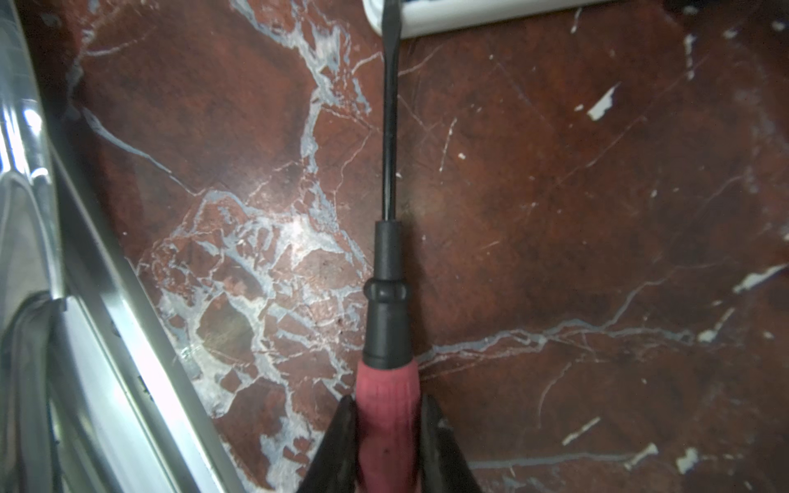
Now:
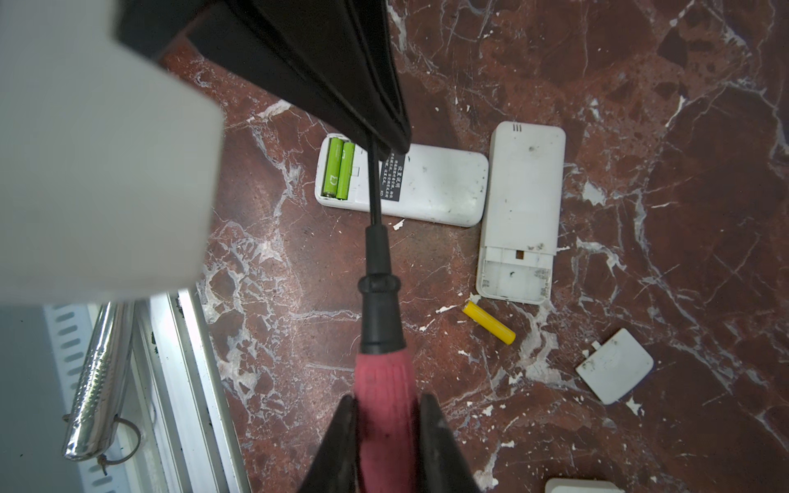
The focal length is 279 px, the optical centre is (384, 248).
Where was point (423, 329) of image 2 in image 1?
[710, 339]
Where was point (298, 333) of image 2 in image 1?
hidden
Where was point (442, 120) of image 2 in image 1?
out of view
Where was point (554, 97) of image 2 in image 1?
out of view
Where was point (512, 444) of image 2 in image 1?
out of view
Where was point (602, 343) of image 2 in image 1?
out of view
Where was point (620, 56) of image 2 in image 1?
out of view
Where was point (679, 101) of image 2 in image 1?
out of view
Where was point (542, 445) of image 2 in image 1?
out of view
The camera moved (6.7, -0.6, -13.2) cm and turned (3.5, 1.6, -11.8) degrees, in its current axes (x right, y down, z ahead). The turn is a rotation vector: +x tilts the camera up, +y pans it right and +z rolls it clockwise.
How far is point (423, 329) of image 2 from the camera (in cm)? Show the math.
Match in image 1: (710, 339)
Lens distortion: small
Without the rotation = (710, 339) rotated by (-3.5, -1.6, 11.8) degrees = (674, 420)
Disparity in x = 674 - 423 = 251 px
Pixels from centre = 674 - 384 = 290 px
Depth = (focal length * move right - pixels from centre * move ahead) / disparity = (279 * 6.7 - 290 * (-13.2)) / 251 = (1869.3 - (-3828)) / 251 = 5697.3 / 251 = 22.7 cm
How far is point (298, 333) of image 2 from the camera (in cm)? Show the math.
Match in image 1: hidden, so can't triangulate
Estimated depth: about 23.2 cm
